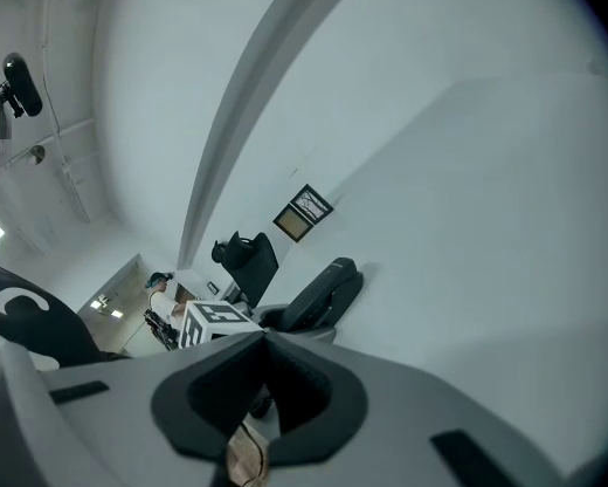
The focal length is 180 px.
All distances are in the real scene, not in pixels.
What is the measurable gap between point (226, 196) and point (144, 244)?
1896 millimetres

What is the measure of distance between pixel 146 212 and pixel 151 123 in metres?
1.007

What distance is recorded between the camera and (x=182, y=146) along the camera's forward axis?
2.746 ft

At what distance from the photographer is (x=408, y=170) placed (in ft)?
1.297

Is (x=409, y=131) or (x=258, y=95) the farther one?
(x=258, y=95)

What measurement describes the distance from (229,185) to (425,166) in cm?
108.7

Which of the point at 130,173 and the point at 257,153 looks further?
the point at 130,173

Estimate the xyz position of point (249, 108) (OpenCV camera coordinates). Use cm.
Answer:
(-25.4, -69.5, 75.1)

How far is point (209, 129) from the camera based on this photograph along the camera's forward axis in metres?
0.738

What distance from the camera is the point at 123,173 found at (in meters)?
1.116

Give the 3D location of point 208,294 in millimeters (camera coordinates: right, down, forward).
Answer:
(-1399, 764, 2328)

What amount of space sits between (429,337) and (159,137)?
1467 mm

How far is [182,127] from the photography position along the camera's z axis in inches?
29.72

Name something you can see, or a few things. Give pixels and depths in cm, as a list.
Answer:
- telephone [323,292]: 25.7 cm

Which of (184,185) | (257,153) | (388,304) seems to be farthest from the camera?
(184,185)

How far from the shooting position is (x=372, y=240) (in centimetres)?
34.3

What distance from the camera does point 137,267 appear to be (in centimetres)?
219.9

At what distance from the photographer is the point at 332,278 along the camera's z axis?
26.5cm
